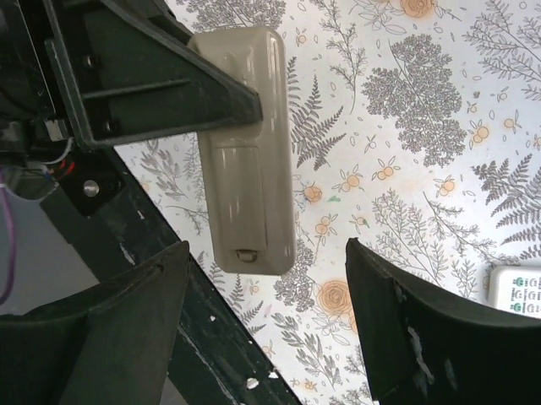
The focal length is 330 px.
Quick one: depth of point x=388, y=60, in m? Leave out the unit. 0.33
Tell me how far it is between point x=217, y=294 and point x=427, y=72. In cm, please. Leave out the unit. 33
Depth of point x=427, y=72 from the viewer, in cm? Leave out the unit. 32
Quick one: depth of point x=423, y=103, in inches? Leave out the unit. 13
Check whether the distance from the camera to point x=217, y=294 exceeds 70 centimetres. no
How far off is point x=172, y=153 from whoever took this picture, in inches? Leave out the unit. 15
